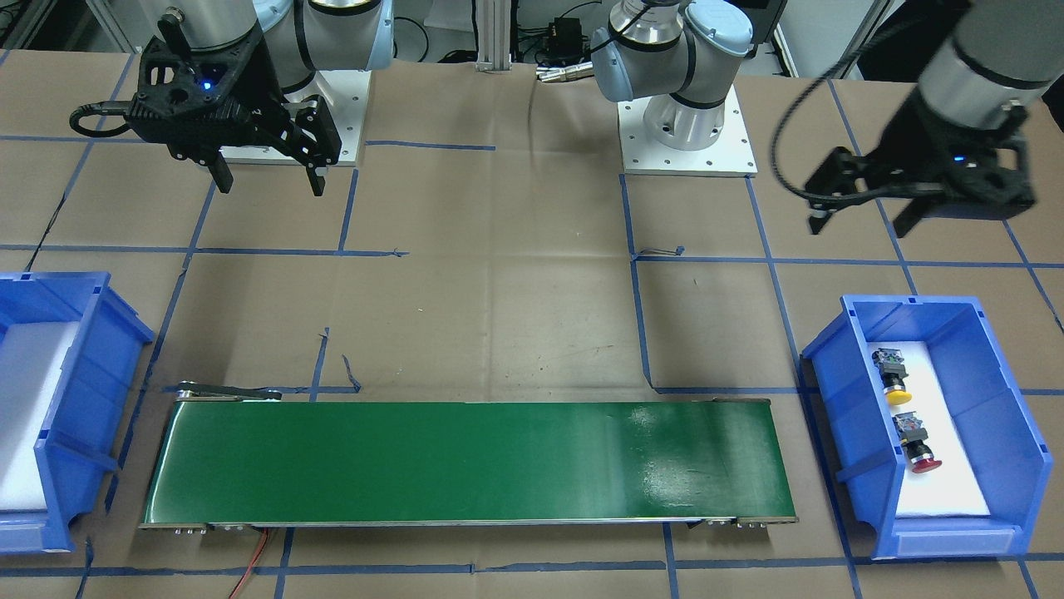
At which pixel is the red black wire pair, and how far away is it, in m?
(265, 533), 0.733 m
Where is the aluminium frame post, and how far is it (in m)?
(493, 17), 1.089 m
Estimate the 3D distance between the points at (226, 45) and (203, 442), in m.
0.505
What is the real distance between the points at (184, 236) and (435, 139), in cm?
46.3
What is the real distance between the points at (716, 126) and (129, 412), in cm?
107.1
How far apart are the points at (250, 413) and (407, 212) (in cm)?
42.5
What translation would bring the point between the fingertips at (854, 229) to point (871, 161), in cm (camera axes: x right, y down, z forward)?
-3.2, -5.0, -8.7
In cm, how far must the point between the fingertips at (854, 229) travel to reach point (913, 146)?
14.1
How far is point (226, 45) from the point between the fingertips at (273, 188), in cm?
17.4
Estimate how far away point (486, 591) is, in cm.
72.2
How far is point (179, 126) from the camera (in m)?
0.413
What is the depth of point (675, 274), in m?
0.977
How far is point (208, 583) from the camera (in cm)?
71.5
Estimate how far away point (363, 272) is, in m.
0.947
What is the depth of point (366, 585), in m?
0.719
